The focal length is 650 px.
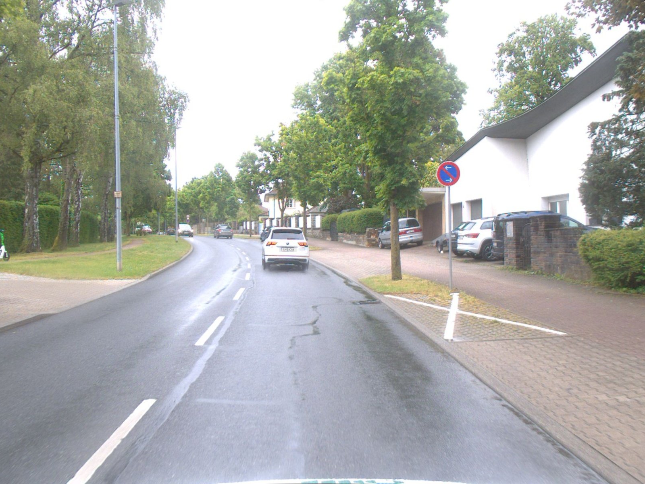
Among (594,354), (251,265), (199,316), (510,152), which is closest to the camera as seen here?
(594,354)

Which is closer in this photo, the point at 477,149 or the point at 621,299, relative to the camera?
the point at 621,299

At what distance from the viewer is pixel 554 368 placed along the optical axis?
7218mm

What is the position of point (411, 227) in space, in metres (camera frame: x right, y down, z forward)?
(5.31, -0.81, 38.78)

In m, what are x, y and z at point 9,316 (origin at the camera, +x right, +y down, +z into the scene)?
(-5.23, 1.18, 10.86)

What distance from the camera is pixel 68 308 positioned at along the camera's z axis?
41.7ft

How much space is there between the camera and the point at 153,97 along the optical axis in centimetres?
3037

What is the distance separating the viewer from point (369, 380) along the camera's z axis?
22.3 feet

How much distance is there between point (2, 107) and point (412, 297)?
20638 millimetres

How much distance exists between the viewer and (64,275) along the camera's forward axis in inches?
773

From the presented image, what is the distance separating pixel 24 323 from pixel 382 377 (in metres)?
6.66

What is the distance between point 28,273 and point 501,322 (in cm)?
1485

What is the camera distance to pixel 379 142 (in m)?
18.5

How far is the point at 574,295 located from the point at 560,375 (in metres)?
7.05

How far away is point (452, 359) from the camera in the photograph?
26.0 feet

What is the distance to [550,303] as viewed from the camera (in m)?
12.4

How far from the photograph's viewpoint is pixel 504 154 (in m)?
31.6

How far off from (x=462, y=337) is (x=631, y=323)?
9.02 ft

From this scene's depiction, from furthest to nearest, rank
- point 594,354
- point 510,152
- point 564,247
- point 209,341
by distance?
point 510,152 → point 564,247 → point 209,341 → point 594,354

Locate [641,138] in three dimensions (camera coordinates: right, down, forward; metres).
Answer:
(8.42, -2.60, 17.20)

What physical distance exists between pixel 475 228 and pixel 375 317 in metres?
15.4

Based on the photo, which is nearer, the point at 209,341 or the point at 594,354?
the point at 594,354

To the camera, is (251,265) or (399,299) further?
(251,265)
